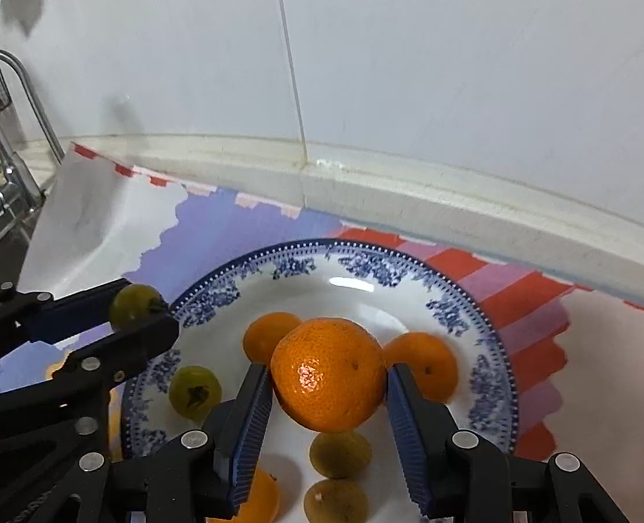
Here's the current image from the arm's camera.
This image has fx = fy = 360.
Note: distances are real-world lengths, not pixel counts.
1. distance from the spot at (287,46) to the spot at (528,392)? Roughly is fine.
10 in
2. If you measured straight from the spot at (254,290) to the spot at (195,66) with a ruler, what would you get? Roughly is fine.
7 in
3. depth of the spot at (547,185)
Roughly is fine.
7 in
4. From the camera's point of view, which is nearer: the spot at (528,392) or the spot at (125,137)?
the spot at (528,392)
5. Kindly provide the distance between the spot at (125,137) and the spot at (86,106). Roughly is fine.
3 in
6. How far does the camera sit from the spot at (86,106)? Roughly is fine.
14 in
